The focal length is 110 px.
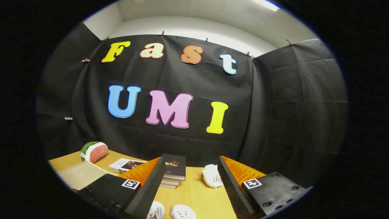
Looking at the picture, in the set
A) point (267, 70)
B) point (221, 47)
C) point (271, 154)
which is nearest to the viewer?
point (271, 154)

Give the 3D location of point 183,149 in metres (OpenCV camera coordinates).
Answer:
(-0.096, 0.395, 0.867)

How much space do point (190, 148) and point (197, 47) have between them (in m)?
1.136

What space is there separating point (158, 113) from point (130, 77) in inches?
18.45

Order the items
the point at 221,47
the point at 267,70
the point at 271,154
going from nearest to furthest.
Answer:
the point at 271,154 < the point at 267,70 < the point at 221,47

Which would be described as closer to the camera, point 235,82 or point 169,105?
point 169,105

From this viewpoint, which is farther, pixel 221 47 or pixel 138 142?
pixel 221 47

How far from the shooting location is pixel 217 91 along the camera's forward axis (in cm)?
96.5

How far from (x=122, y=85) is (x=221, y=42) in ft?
4.057

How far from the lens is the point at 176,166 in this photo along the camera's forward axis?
516mm

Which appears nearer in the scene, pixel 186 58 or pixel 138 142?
pixel 138 142

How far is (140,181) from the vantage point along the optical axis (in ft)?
0.234

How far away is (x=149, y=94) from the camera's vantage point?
85.2 centimetres

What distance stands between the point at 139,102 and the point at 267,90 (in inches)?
47.93

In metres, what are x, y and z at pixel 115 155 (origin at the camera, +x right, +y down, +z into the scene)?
(-0.621, 0.411, 0.611)

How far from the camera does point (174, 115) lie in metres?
0.880

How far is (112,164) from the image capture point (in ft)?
1.422

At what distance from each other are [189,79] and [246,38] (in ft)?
4.183

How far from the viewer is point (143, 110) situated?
32.83 inches

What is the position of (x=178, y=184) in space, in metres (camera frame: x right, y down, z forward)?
(-0.083, 0.433, 0.415)

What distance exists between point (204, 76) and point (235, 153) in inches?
36.13

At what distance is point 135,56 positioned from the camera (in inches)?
33.24

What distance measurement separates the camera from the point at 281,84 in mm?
721
